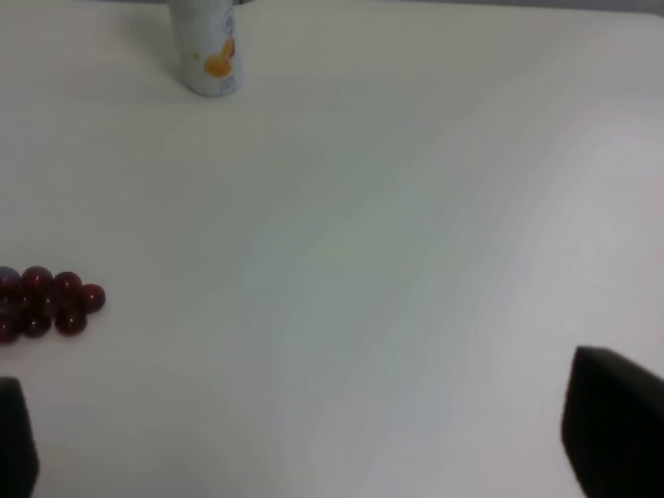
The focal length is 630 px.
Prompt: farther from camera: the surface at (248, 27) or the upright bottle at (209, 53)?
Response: the surface at (248, 27)

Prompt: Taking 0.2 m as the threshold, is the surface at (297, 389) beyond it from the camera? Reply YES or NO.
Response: YES

